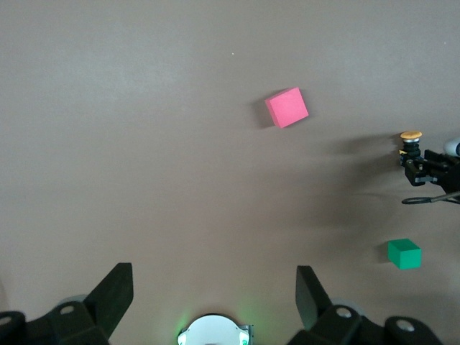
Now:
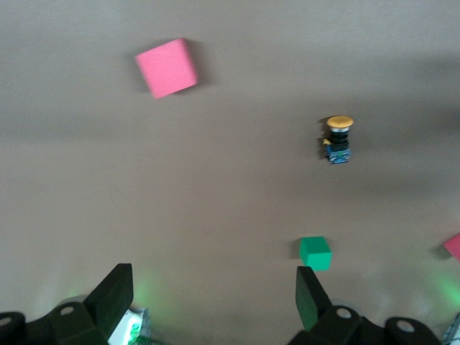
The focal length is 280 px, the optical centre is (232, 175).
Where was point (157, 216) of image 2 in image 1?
[266, 229]
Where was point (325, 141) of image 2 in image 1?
[400, 151]
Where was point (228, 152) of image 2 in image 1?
[323, 168]
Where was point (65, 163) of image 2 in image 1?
[200, 188]
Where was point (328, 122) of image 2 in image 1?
[402, 136]
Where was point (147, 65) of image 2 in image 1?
[275, 104]
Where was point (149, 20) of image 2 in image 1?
[269, 78]
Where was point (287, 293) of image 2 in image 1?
[380, 301]
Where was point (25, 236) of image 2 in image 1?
[159, 254]
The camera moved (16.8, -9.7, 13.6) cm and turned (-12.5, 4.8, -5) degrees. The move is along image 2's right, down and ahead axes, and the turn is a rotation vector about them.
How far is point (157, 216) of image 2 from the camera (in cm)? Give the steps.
Match in image 1: (266, 229)
Lens distortion: small
Corrected for the turn = (266, 229) rotated by (12.5, -4.8, 5) degrees = (240, 169)
Parallax in x = 240 - 157 = 83 px
Pixels from centre = 240 - 232 = 8 px
Depth = (focal length · move right - pixels from centre · move ahead) / parallax = (280 · 16.8 - 8 · 13.6) / 83 = (4704 - 108.8) / 83 = 4595.2 / 83 = 55.4 cm
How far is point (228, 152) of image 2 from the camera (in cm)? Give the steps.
Match in image 1: (323, 168)
Lens distortion: small
Corrected for the turn = (323, 168) rotated by (12.5, -4.8, 5) degrees = (303, 114)
Parallax in x = 303 - 228 = 75 px
Pixels from centre = 303 - 232 = 71 px
Depth = (focal length · move right - pixels from centre · move ahead) / parallax = (280 · 16.8 - 71 · 13.6) / 75 = (4704 - 965.6) / 75 = 3738.4 / 75 = 49.8 cm
